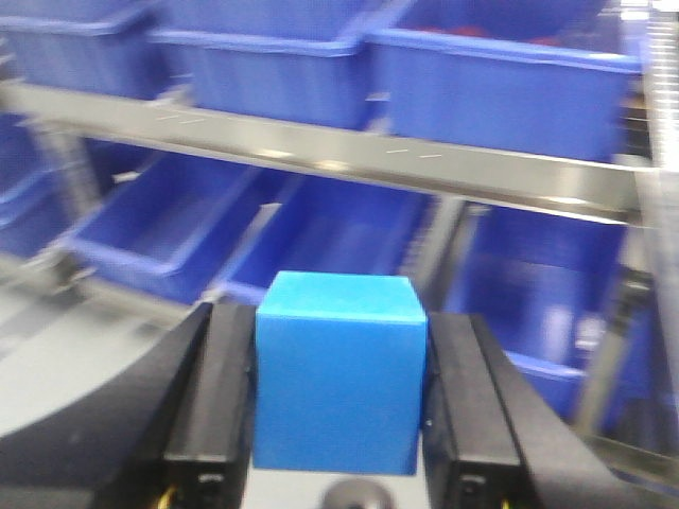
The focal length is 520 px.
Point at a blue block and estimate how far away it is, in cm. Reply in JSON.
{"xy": [343, 338], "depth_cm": 10.3}
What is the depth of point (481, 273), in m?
1.246
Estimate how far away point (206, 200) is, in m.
1.666
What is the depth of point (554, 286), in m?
1.236
